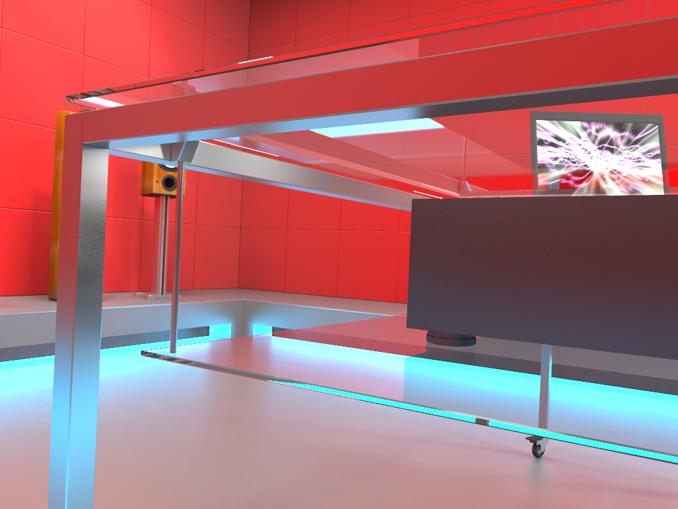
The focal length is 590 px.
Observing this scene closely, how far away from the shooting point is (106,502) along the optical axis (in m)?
1.31

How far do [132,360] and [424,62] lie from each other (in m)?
2.90

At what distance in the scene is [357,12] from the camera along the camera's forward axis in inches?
171

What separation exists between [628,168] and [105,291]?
3738mm

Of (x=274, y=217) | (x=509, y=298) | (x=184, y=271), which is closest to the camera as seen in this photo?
(x=509, y=298)

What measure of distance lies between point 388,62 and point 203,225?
14.5ft

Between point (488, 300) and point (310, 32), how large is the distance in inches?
173

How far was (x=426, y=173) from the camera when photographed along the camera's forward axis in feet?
2.54

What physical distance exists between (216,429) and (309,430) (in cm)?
30

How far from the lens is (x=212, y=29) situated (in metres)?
4.59

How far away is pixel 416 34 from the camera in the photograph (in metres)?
0.30

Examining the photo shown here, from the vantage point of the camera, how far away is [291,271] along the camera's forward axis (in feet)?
15.2

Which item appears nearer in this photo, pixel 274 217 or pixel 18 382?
pixel 18 382

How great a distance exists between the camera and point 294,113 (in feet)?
1.12

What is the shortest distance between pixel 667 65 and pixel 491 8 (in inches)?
156

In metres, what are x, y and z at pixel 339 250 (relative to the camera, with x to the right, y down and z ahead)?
(0.00, -0.03, 4.39)

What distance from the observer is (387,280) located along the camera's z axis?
416 centimetres

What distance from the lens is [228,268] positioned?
4.83 meters

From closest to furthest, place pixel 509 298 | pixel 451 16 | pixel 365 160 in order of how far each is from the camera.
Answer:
pixel 509 298, pixel 365 160, pixel 451 16

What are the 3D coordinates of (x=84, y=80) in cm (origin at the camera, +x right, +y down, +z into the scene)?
(-160, -109, 370)

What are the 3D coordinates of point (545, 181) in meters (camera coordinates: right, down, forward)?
(0.28, -0.10, 0.81)

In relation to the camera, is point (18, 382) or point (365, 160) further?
point (18, 382)
